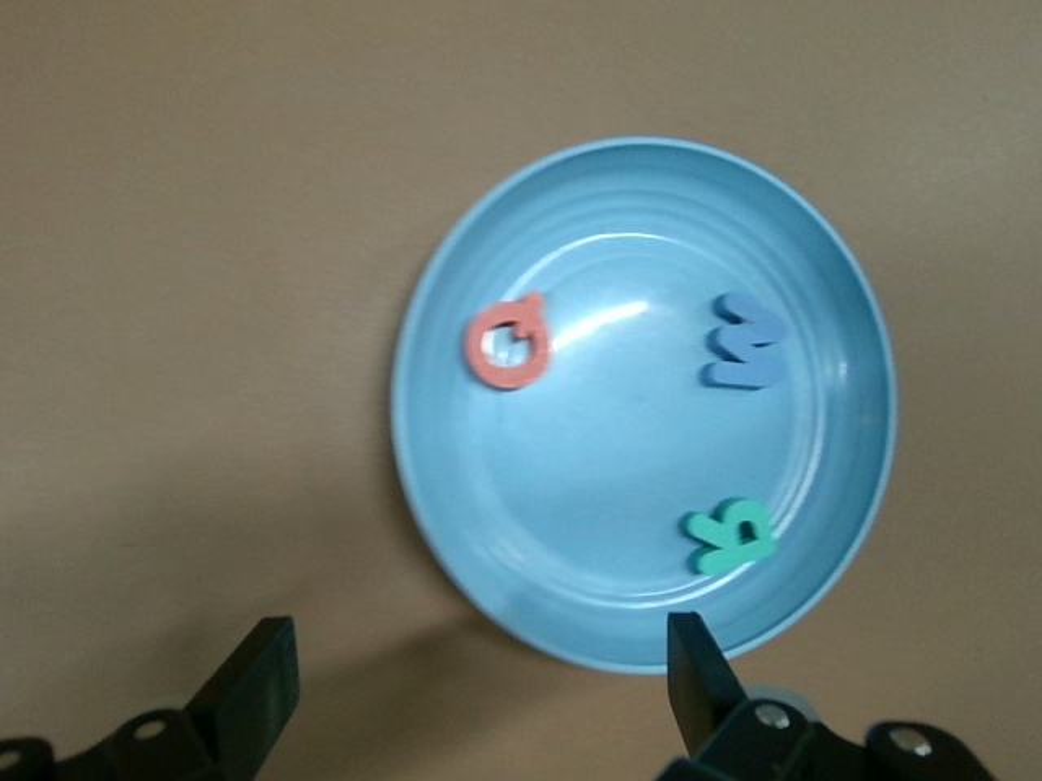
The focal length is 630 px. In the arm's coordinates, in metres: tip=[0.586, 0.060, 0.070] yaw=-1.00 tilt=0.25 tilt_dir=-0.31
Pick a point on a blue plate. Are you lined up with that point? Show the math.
Blue plate: at (487, 539)
Spot straight below the gripper: (462, 575)
Gap right in the image ≈ 0.011 m
Gap up in the image ≈ 0.010 m
Image right, in the arm's axes = (cos(yaw), sin(yaw)) = (cos(-1.00), sin(-1.00)) = (0.540, -0.841)
Image up, in the arm's axes = (-sin(yaw), cos(yaw)) = (0.841, 0.540)
Move = gap right × image right + gap up × image up = 0.011 × (0.540, -0.841) + 0.010 × (0.841, 0.540) = (0.014, -0.004) m
New position = tip + move = (0.586, 0.060) + (0.014, -0.004) = (0.600, 0.056) m
Distance to move = √(0.014² + (-0.004)²) = 0.015 m
Lined up (within 0.02 m)? 0.015 < 0.02, so yes
